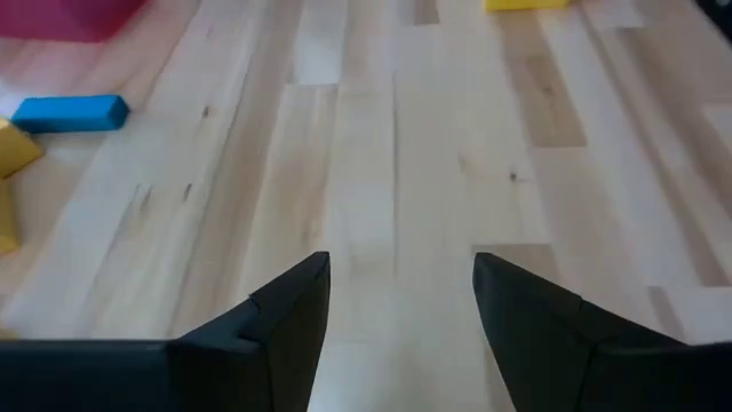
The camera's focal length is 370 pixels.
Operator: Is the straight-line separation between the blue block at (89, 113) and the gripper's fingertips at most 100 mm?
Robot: Nope
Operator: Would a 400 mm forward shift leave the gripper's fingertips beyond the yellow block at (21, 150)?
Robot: Yep
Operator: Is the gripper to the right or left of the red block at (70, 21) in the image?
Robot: Right
